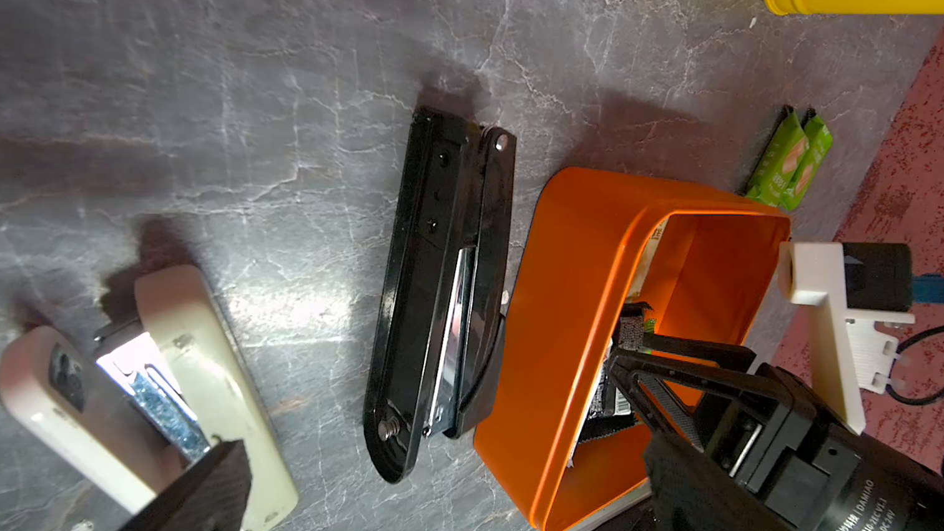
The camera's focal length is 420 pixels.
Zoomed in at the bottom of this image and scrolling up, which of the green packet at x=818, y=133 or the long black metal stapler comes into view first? the long black metal stapler
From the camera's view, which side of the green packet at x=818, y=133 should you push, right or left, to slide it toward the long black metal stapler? right
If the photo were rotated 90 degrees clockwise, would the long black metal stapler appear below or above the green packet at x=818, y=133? above
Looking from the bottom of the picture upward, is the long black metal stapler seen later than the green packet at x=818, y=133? no
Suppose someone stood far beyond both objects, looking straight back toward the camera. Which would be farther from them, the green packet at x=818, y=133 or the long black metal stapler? the long black metal stapler
